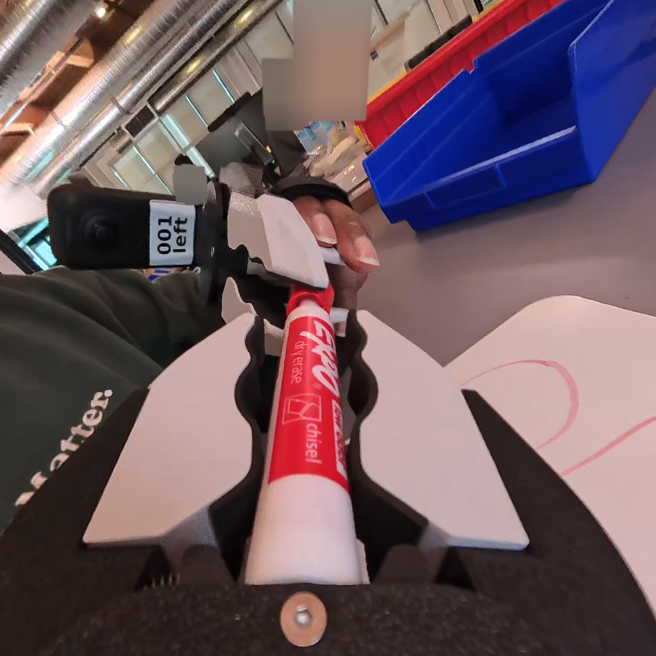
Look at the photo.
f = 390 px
In this image, the depth of the surface at (129, 72) is roughly 180 inches.
Looking at the surface at (137, 245) and the surface at (401, 614), the camera sits closer to the surface at (401, 614).
Of the surface at (215, 241) and the surface at (598, 132), the more distant from the viewpoint is the surface at (598, 132).
Seen from the camera, of the surface at (388, 314) and the surface at (640, 628) the further one is the surface at (388, 314).
The surface at (388, 314) and the surface at (640, 628) are 12 inches apart.
distance from the surface at (215, 241) to the surface at (598, 132) is roughly 12 inches
